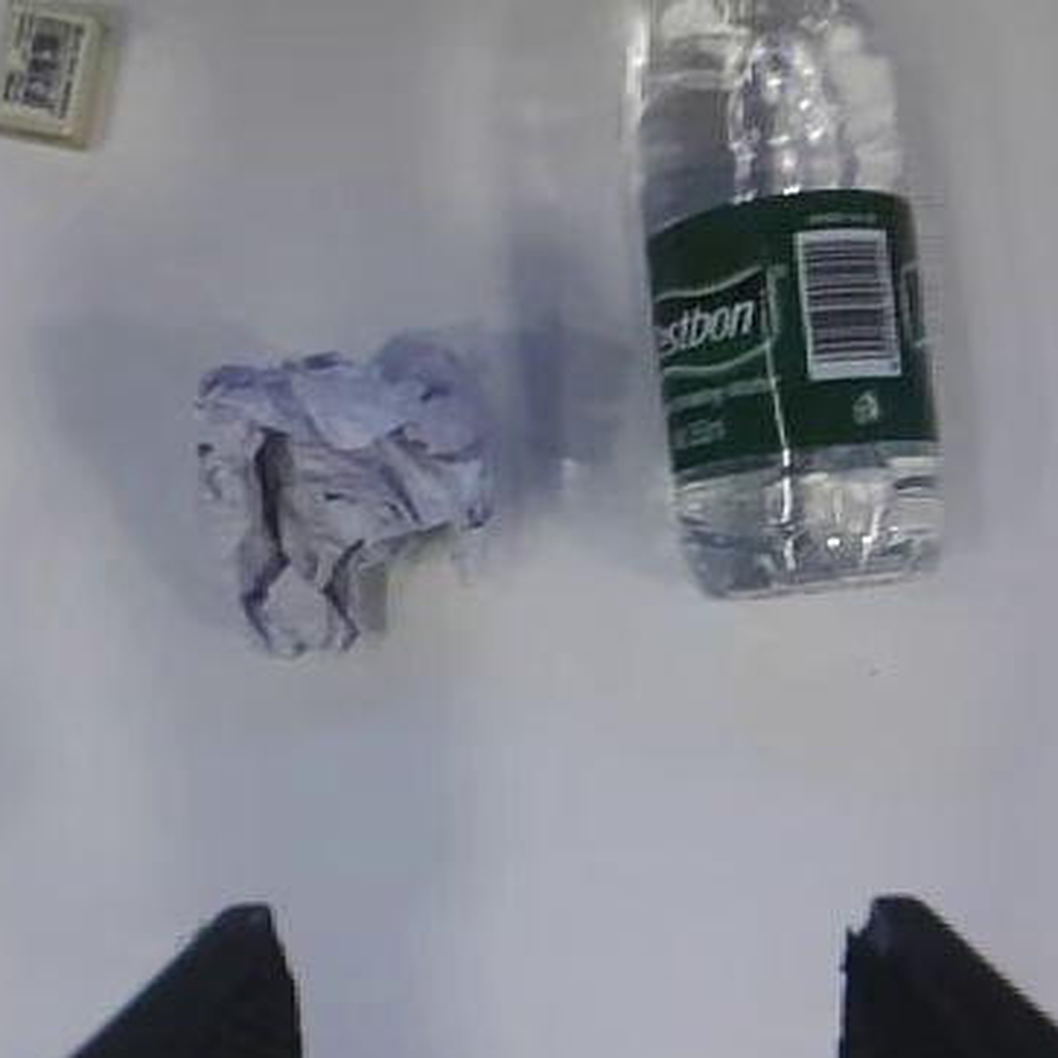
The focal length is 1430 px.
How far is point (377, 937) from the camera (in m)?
0.36
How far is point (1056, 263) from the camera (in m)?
0.36
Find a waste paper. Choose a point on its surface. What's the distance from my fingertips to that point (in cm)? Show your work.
Where the fingertips would meet: pixel (565, 945), depth ≈ 12.1 cm
Waste paper: pixel (339, 496), depth ≈ 30.4 cm
Ahead = object depth − fingertip depth = 30.4 − 12.1 = 18.3 cm
Right of the fingertips ≈ -5.0 cm
Down from the fingertips ≈ -5.7 cm
Total distance = √(ahead² + right² + down²) = √(18.3² + (-5.0)² + (-5.7)²) = 19.8 cm
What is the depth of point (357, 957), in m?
0.36
